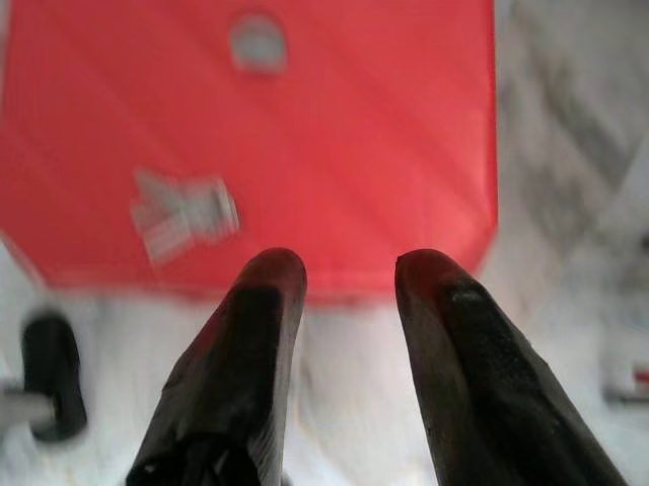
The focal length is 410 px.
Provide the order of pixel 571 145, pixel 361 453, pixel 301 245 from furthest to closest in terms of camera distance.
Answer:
pixel 571 145
pixel 361 453
pixel 301 245

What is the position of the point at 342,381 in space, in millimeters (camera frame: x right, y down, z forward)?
(32, 227, 644)

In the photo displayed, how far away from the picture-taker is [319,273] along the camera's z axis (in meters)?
0.218

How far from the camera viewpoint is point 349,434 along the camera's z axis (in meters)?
0.637

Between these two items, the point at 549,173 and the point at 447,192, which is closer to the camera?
the point at 447,192

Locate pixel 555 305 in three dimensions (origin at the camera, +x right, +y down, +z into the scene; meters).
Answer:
(0.390, 0.114, 0.681)

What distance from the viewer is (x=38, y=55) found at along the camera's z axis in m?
0.225

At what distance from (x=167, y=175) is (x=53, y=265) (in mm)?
76

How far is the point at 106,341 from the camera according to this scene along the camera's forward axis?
625 millimetres

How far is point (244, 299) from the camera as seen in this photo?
0.070 m

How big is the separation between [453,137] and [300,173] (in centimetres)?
8.9

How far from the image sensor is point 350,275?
0.219m

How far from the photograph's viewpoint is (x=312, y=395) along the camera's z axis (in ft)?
2.097

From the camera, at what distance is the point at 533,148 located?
0.711 metres

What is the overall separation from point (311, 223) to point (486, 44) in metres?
0.148

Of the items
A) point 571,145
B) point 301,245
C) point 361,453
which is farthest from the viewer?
point 571,145

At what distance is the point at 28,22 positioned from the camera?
0.745 feet

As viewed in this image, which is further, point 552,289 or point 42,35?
point 552,289

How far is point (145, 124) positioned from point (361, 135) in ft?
0.386

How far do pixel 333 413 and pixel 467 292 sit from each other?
2.057ft

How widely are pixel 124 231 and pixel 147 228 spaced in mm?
13

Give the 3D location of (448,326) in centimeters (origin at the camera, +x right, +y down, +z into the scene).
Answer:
(2.0, 1.4, 6.5)

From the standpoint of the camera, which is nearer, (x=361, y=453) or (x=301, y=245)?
(x=301, y=245)
